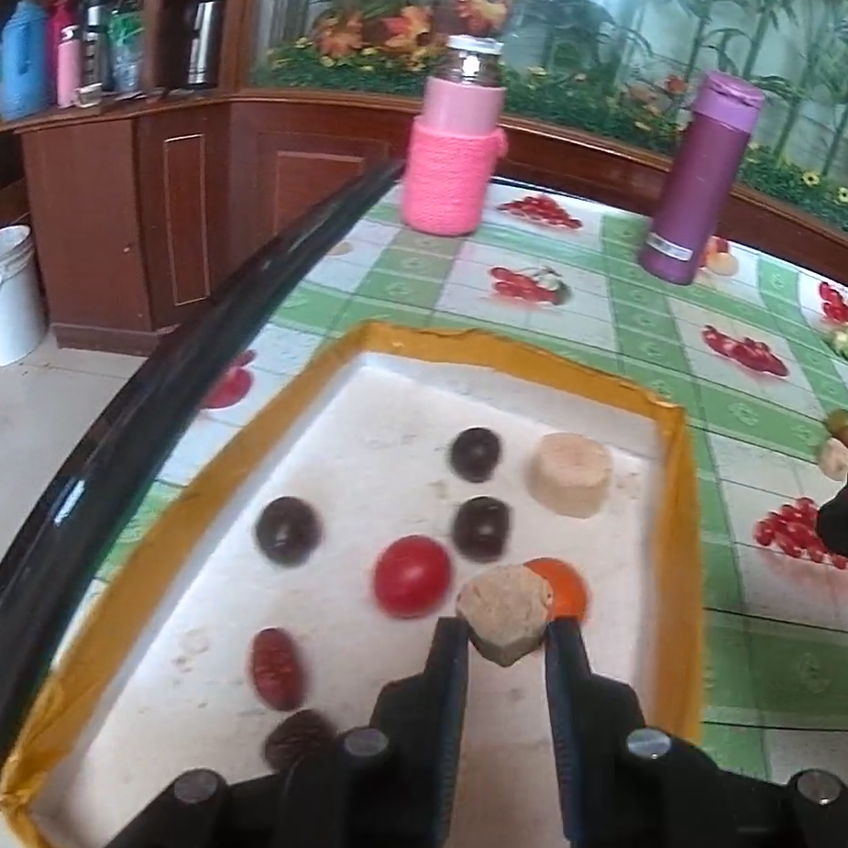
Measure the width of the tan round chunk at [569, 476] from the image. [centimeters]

The tan round chunk at [569, 476]: about 3.8 cm.

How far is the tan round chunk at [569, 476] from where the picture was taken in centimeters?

About 25.5 cm.

